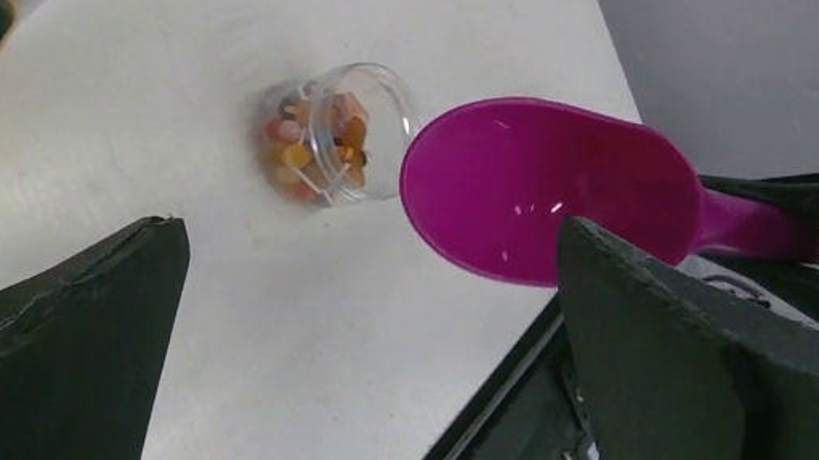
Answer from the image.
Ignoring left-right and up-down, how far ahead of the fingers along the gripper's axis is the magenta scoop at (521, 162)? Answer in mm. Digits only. 61
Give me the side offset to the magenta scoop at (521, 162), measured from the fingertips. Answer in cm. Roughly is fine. 5 right
